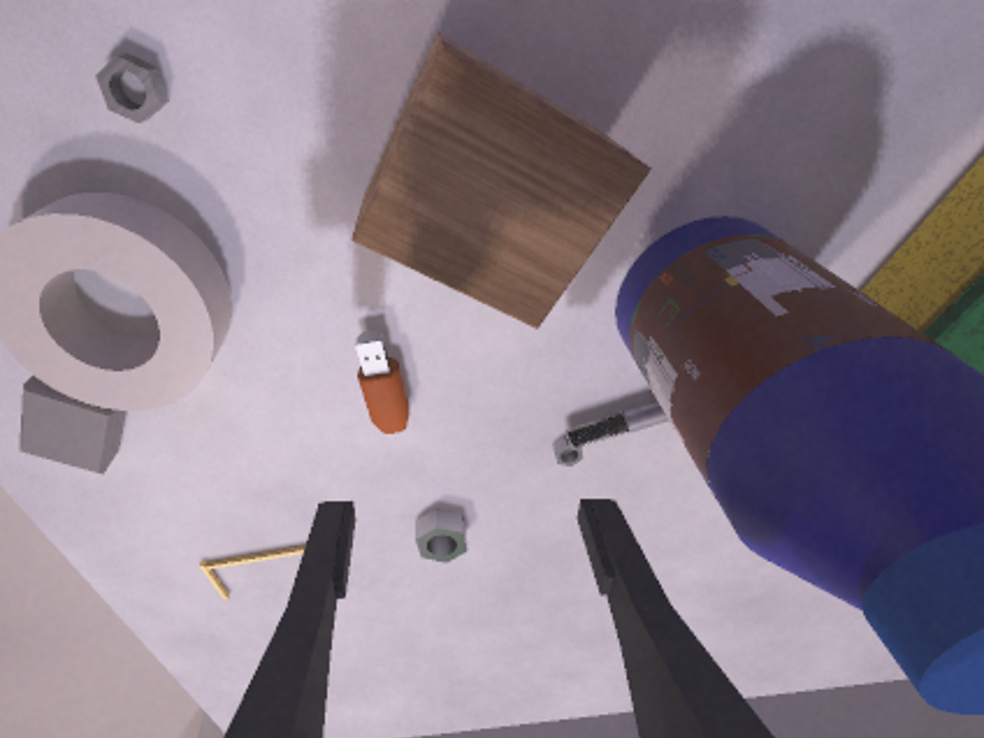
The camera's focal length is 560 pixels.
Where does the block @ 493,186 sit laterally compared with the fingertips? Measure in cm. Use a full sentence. Centering the tool tip on the block @ 493,186 calls for a sideways translation of 0.5 cm right.
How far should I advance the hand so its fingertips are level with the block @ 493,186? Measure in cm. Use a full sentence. In the gripper's forward direction, the gap from the tips to the block @ 493,186 measures 2.4 cm.
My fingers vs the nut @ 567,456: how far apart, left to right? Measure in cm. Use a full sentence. The TCP must translate sideways to align with the nut @ 567,456, by 4.3 cm right.
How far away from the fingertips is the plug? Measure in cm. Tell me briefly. Measured from the fingertips, the plug is 5.5 cm away.
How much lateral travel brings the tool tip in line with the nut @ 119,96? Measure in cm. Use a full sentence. The side-to-side move that centers the gripper on the nut @ 119,96 is 8.5 cm left.
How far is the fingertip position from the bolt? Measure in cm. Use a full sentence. Right now, the bolt is 8.0 cm from the gripper tips.
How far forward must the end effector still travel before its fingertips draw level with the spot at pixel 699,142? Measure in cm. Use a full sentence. In the pointing direction, the distance still to close between the jaws and the spot at pixel 699,142 is 6.1 cm.
